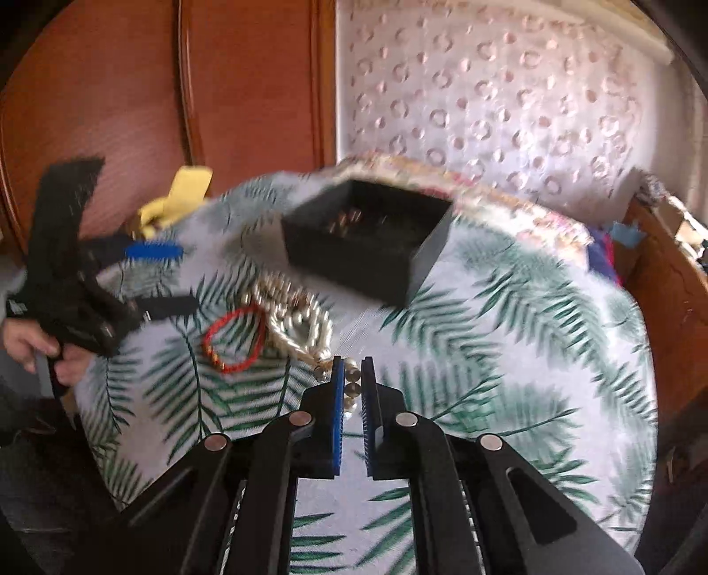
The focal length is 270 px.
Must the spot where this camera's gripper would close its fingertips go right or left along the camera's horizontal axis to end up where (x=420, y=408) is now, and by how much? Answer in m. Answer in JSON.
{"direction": "right", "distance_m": 0.042}

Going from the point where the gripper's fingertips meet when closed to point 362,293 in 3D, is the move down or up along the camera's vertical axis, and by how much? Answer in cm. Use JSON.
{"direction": "up", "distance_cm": 4.0}

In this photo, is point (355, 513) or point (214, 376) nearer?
point (355, 513)

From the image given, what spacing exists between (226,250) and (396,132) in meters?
2.07

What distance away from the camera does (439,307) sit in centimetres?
22.6

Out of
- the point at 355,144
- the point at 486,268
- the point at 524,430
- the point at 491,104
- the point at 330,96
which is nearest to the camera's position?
the point at 524,430

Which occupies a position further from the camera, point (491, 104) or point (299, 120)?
point (491, 104)

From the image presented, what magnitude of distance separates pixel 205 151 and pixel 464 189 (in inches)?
45.21

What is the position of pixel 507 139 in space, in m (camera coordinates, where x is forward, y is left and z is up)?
(1.454, -1.088, 1.117)

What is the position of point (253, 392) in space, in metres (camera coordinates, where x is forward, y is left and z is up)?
(0.171, 0.068, -0.064)

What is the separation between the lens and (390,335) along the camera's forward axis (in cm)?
20.6

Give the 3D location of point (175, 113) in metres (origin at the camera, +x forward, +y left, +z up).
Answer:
(0.614, 0.600, 0.629)

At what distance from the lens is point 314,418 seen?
80 mm

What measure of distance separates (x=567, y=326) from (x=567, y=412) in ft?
0.31

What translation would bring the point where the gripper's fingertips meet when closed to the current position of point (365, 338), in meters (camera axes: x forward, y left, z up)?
(0.075, -0.008, 0.007)

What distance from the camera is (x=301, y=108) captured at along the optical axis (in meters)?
1.06

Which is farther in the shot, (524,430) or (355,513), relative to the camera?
(524,430)

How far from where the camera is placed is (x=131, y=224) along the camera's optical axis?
1.574 ft

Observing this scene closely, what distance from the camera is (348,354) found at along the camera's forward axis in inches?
7.66

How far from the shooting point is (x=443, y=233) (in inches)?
9.75

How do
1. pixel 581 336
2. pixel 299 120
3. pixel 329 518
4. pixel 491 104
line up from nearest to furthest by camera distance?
pixel 329 518, pixel 581 336, pixel 299 120, pixel 491 104

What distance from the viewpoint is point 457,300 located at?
0.23 metres

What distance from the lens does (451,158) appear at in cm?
178.0

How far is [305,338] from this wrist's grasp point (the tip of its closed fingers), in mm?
79

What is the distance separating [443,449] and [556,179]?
214.3 centimetres

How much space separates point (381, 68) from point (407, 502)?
237.7 cm

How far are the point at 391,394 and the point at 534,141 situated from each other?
82.12 inches
